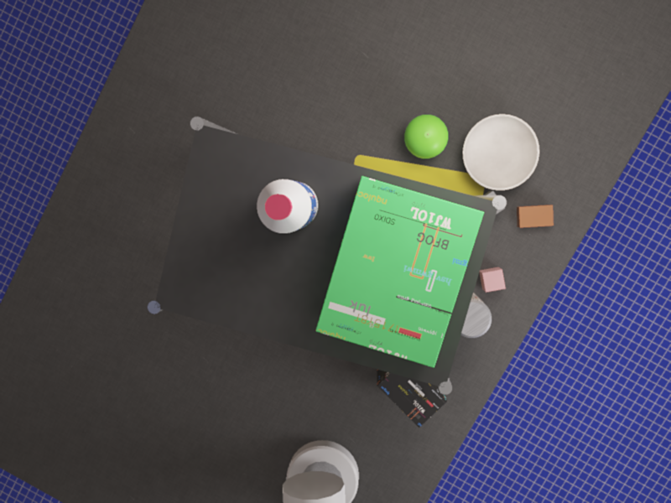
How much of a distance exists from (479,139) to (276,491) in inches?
30.77

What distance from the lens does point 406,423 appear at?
3.888 feet

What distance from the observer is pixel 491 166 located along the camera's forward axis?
112.6 cm

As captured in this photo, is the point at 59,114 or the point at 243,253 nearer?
the point at 243,253

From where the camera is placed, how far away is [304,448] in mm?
1177

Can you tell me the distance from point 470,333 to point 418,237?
0.340 metres

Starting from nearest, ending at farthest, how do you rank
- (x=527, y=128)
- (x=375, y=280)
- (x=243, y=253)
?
(x=375, y=280) → (x=243, y=253) → (x=527, y=128)

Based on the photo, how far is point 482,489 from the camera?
2047 millimetres

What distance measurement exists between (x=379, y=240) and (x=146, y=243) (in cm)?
59.8

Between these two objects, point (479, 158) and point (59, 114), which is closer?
point (479, 158)

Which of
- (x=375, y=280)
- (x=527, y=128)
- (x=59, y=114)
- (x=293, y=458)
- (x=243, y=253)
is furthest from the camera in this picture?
(x=59, y=114)

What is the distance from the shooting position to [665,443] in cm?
199.0

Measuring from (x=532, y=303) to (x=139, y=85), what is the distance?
0.843 m

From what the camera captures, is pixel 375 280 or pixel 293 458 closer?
pixel 375 280

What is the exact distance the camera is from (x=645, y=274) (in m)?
1.947

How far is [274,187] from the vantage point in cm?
72.8

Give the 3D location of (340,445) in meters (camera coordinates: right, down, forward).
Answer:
(0.011, 0.376, 1.193)

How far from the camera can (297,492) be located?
3.321 ft

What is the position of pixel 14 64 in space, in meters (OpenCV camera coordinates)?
(-1.058, -0.615, 2.033)

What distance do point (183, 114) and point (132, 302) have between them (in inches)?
14.79

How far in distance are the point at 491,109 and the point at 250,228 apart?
54.0cm

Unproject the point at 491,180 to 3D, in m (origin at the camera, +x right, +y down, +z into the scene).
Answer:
(0.284, -0.128, 1.118)

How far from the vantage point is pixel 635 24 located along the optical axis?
1091mm
